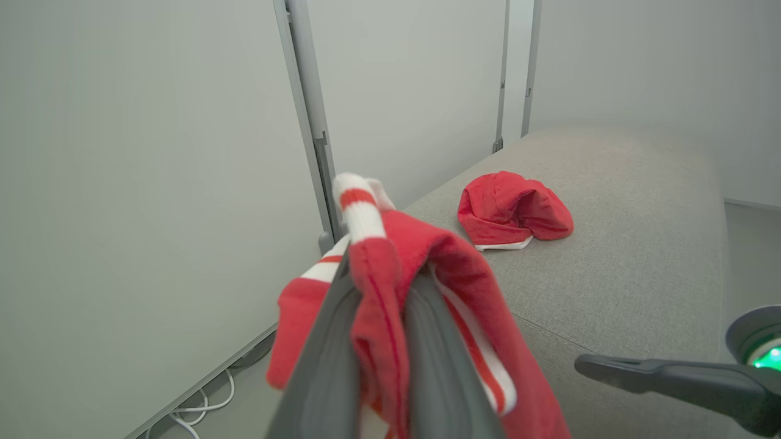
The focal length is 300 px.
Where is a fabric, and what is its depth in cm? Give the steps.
Pixel: (514, 211)
Edge pixels: (502, 170), (522, 248)
Size in the image = sqrt((522 - 502)^2 + (248 - 170)^2) = 81 px
Real size: about 12.8 cm
Distance = focal length * real size / size in the image = 300 * 12.8 / 81 = 47.4 cm
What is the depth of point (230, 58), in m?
0.532
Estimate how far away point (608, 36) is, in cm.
102.8
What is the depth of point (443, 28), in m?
0.962
